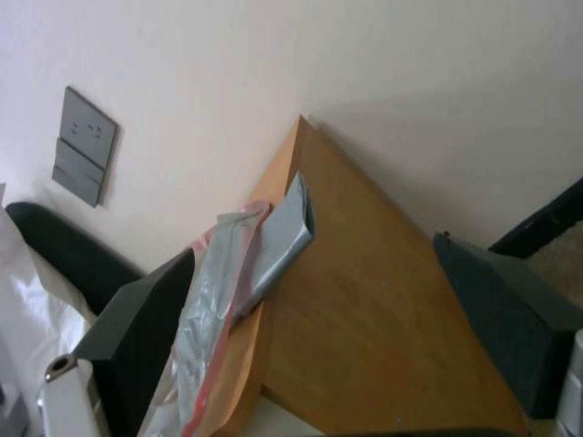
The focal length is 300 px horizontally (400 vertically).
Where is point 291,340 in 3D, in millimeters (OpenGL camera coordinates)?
(0, -74, -243)

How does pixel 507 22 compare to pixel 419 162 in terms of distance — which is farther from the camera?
pixel 419 162

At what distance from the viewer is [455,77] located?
411 mm

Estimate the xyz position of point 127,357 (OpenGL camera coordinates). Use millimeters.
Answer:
(-46, -29, -82)

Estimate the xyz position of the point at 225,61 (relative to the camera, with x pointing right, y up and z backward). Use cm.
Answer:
(-10.0, 17.7, -44.1)

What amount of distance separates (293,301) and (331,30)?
0.949 feet

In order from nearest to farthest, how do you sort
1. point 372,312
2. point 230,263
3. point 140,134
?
point 230,263 < point 372,312 < point 140,134

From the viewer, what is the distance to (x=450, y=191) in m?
0.497

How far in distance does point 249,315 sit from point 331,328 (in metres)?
0.080

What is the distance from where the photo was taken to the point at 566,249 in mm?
480

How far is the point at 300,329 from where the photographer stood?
0.833 feet

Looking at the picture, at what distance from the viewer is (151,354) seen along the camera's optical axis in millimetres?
95

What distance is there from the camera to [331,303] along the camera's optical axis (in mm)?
296

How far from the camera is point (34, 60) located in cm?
47.9

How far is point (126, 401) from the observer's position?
0.081 metres

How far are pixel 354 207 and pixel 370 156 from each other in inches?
3.86

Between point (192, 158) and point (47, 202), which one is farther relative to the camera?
point (47, 202)

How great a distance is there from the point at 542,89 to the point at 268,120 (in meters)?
0.389

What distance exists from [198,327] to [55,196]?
542 mm

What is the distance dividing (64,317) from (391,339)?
1.990 ft

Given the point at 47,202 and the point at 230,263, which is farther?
the point at 47,202

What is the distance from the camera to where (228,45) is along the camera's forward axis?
1.408 ft

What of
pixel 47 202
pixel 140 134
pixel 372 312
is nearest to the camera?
pixel 372 312
